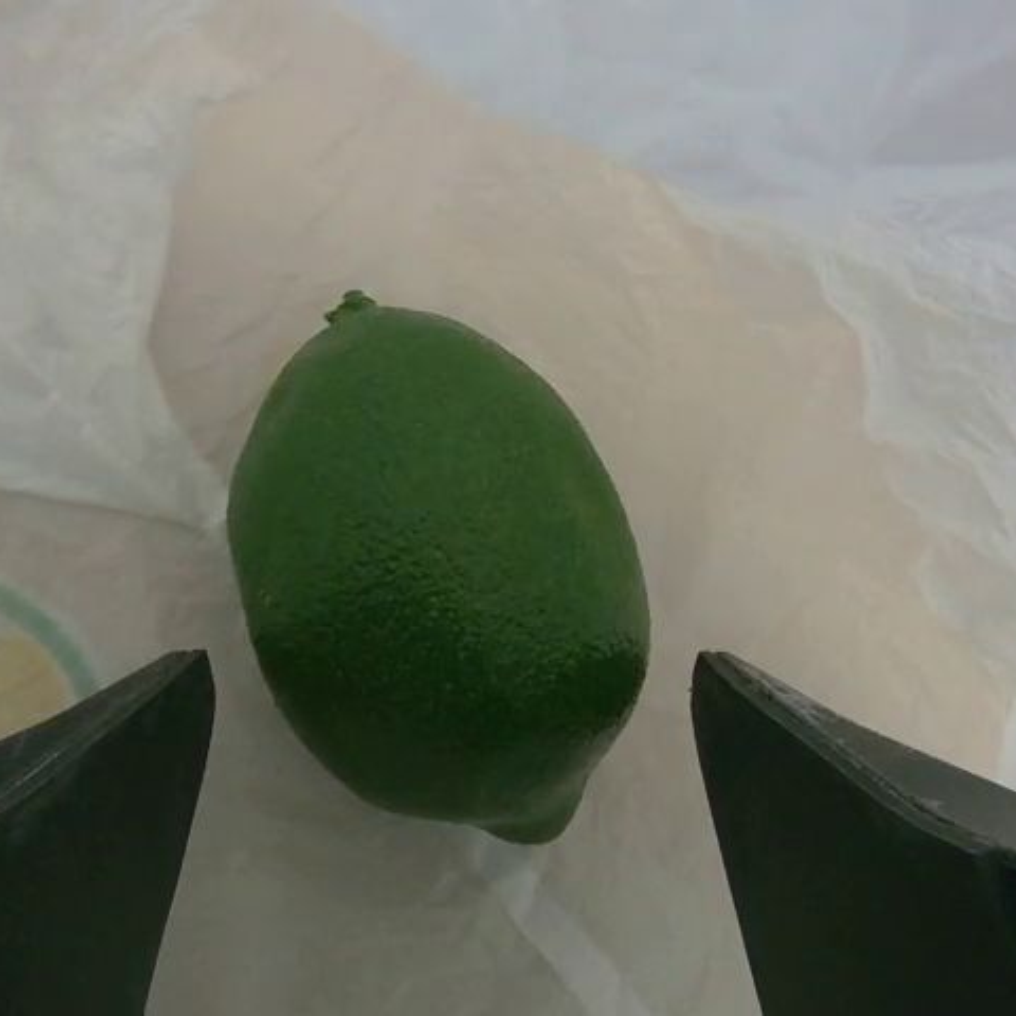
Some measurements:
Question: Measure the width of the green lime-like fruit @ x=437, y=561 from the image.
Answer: 73 mm

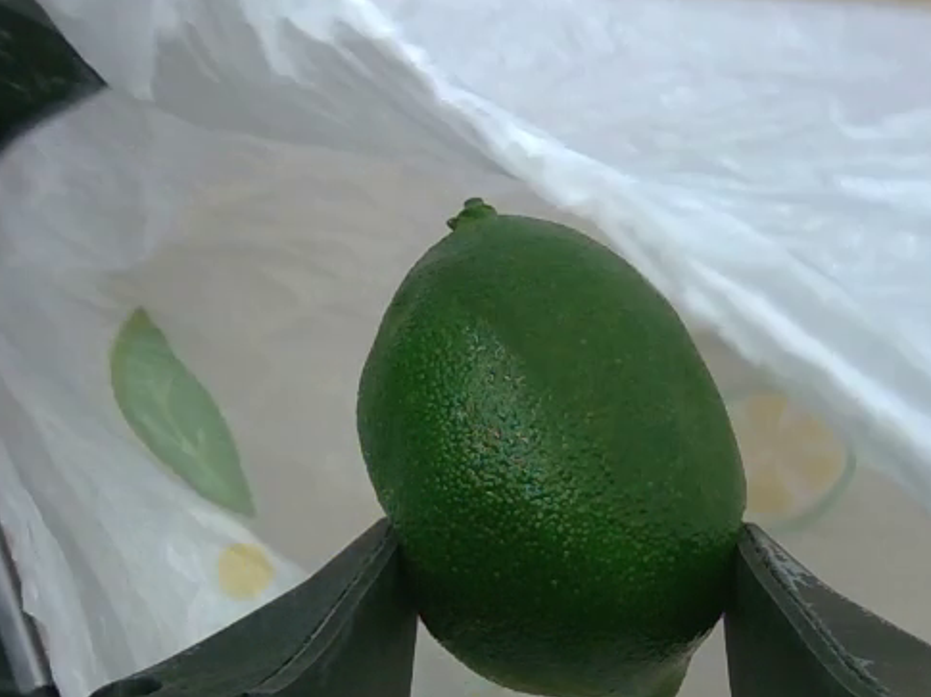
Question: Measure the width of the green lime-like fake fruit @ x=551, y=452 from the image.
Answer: 63 mm

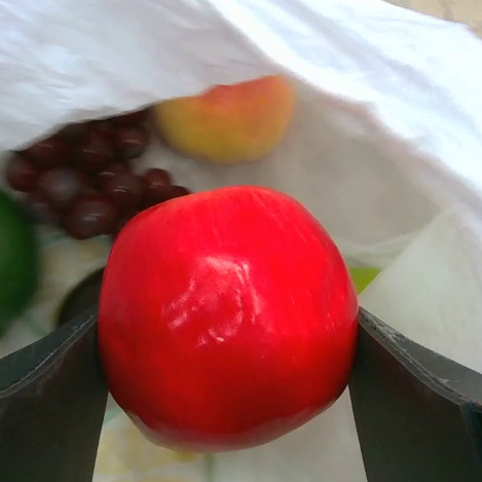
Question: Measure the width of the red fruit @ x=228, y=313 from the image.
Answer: 66 mm

